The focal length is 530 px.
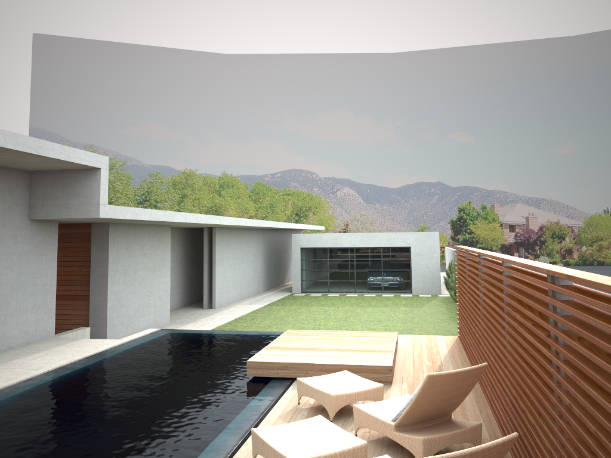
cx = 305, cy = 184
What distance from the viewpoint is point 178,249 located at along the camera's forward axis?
19711 millimetres

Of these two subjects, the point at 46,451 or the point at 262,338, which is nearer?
the point at 46,451

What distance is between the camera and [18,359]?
8702 mm

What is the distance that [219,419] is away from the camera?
18.7ft

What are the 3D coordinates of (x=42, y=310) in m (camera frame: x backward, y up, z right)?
(-10.29, -2.45, -5.14)

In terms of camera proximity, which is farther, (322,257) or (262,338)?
(322,257)

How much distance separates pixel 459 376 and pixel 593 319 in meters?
2.34

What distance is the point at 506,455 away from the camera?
4.68 metres

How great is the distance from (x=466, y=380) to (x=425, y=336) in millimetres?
5861

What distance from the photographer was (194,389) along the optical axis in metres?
6.89

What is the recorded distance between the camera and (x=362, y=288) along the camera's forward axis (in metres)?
24.3

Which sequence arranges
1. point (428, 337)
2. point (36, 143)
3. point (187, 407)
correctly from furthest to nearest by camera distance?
point (428, 337)
point (36, 143)
point (187, 407)

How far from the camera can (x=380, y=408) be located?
514cm

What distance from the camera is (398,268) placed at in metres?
24.1

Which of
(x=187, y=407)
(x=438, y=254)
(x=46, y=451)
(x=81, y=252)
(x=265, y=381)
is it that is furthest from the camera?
(x=438, y=254)

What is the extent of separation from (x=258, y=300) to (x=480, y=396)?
16.0 metres

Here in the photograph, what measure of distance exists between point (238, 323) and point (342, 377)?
33.1 ft

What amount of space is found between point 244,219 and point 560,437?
15.5 metres

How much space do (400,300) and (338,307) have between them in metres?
3.39

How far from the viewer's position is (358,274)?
960 inches

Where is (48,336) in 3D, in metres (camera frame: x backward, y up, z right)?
(-10.43, -3.01, -5.09)

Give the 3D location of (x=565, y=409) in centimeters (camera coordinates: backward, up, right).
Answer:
(-297, -126, 147)
